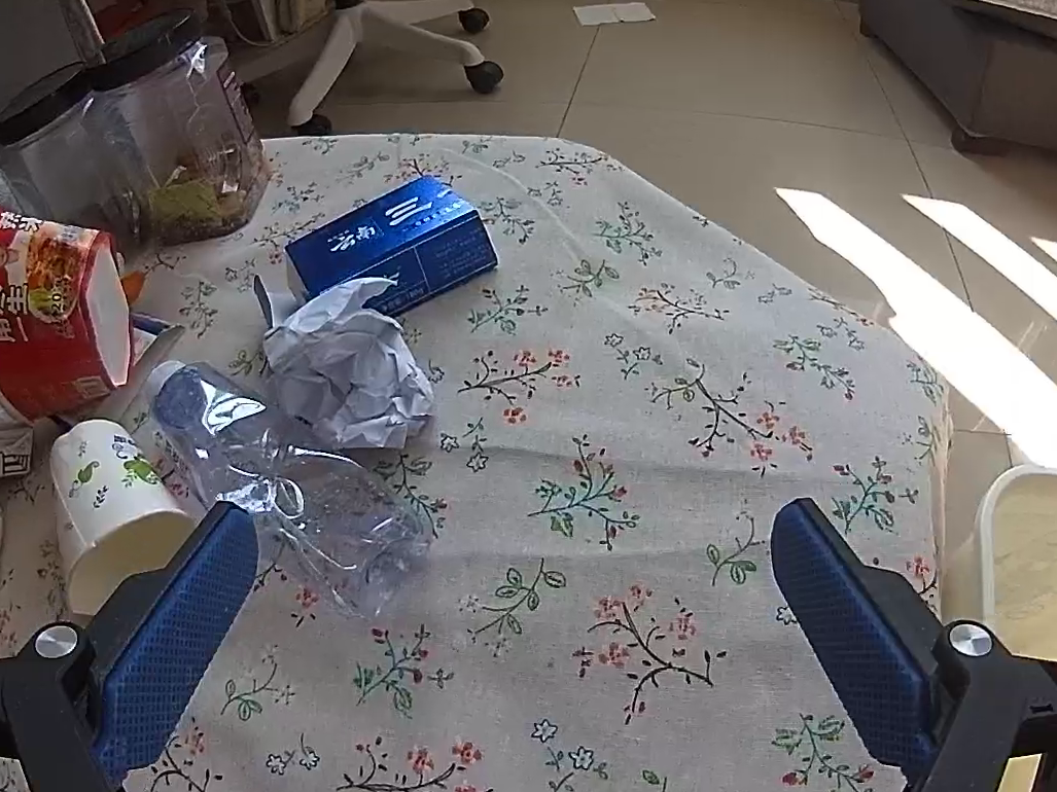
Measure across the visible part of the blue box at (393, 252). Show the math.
Actual size ≈ 10.2 cm
Edges: (308, 294), (477, 213)
Size in the image = √((477 − 308)² + (294 − 213)²) = 187 px
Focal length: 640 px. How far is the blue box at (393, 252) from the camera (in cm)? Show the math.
Depth = focal length × actual size / size in the image = 640 × 10.2 / 187 = 34.9 cm
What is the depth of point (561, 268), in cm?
36.6
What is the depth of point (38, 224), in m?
0.27
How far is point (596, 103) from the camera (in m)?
1.00
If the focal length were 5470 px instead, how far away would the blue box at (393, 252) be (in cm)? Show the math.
Depth = focal length × actual size / size in the image = 5470 × 10.2 / 187 = 298.4 cm
